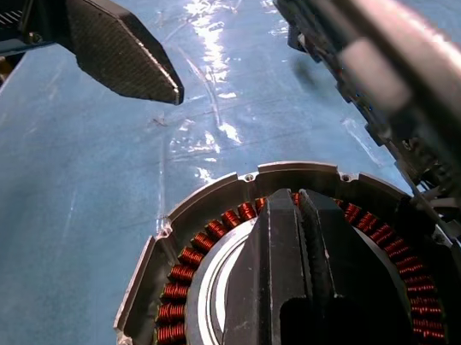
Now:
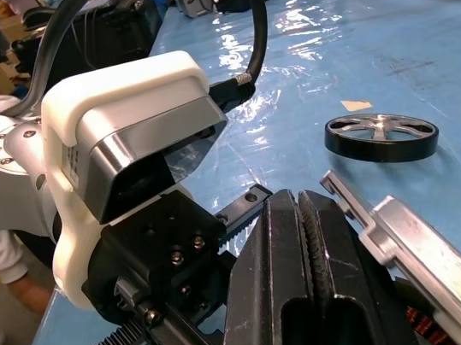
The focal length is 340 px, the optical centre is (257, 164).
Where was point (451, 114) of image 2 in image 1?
hidden
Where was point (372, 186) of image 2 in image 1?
[338, 93]
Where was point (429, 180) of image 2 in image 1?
hidden
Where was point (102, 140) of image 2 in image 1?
out of view
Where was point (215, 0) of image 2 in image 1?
out of view
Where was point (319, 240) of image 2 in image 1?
on the gripper
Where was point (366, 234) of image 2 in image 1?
on the gripper
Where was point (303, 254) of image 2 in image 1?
on the gripper
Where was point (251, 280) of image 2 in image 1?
on the gripper
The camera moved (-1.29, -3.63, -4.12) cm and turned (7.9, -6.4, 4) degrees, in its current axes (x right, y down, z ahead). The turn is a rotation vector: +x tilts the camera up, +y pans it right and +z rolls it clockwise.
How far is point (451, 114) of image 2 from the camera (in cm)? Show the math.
Match in image 1: hidden, so can't triangulate
Depth by eye ≈ 30.8 cm
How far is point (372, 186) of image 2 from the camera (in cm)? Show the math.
Match in image 1: (338, 93)
Lens distortion: small
With the camera's turn undone = (338, 93) rotated by (-7.9, 6.4, -4) degrees = (374, 133)
Parallax in y = 133 − 186 = -53 px
Pixels from centre = 133 − 164 = -31 px
Depth = (focal length × move down − pixels from centre × move ahead) / parallax = (340 × (-3.63) − (-31) × (-4.12)) / (-53) = (-1234.2 − 127.72) / (-53) = -1361.92 / (-53) = 25.7 cm
